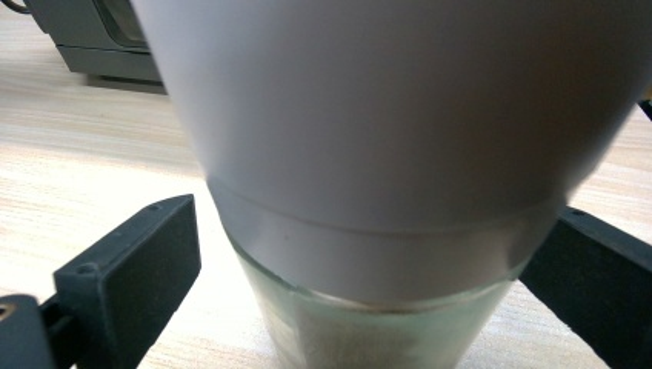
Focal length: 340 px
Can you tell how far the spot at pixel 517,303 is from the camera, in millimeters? 134 millimeters.
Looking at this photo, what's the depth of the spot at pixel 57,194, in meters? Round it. 0.19 meters.
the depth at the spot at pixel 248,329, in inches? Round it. 5 inches.
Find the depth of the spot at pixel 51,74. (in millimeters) 300 millimeters.
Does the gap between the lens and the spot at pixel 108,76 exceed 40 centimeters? No.
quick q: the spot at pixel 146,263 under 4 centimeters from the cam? No.
